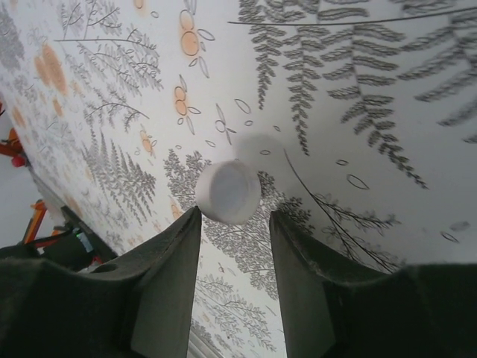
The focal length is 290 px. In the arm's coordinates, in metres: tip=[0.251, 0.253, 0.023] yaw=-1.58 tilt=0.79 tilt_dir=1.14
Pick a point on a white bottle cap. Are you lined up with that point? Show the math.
White bottle cap: pixel (229, 191)
Going straight down, the gripper lands at: (236, 215)
Error right in the picture: about -0.001 m
Error up in the picture: about 0.016 m
Picture right, in the arm's axes = (cos(yaw), sin(yaw)) = (cos(-1.58), sin(-1.58)) = (-0.009, -1.000)
Picture up, in the arm's axes = (-sin(yaw), cos(yaw)) = (1.000, -0.009)
Move = error right * picture right + error up * picture up = -0.001 * (-0.009, -1.000) + 0.016 * (1.000, -0.009) = (0.016, 0.001) m
Goal = tip + move = (0.251, 0.253) + (0.016, 0.001) = (0.267, 0.254) m
Distance to move = sqrt(0.016^2 + 0.001^2) = 0.016 m
Lined up (within 0.02 m)? 0.016 < 0.02, so yes
